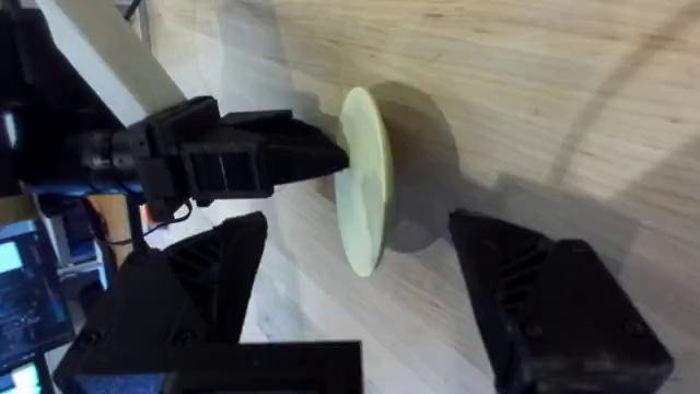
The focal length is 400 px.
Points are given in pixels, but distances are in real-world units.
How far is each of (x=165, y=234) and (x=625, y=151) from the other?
71.4 cm

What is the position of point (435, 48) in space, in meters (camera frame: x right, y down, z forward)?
(0.044, -0.078, 0.220)

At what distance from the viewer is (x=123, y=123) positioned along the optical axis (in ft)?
0.895

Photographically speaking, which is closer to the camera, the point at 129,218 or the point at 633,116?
the point at 633,116

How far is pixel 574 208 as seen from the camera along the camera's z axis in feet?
0.604

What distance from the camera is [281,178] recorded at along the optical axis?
265 millimetres

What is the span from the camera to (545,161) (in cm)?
18.9

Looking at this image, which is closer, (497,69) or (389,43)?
(497,69)

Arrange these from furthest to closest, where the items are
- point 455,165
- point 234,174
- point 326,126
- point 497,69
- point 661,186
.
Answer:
point 326,126 → point 234,174 → point 455,165 → point 497,69 → point 661,186

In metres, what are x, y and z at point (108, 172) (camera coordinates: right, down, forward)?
(-0.168, -0.013, 0.273)

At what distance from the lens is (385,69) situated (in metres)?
0.249

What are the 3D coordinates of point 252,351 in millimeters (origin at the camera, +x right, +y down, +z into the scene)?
(-27, 42, 105)

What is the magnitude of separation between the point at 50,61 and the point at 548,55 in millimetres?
292

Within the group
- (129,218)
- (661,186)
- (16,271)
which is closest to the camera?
(661,186)

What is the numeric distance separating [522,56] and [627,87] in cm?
4.6

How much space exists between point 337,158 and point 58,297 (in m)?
1.991

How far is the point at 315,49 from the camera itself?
29.5cm

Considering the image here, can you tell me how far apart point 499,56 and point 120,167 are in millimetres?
245

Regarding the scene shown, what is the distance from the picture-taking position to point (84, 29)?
0.240 meters

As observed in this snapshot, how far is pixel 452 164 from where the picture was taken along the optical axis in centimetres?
22.9

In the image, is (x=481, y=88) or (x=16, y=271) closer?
(x=481, y=88)

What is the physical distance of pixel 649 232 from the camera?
0.539ft

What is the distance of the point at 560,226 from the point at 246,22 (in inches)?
12.01
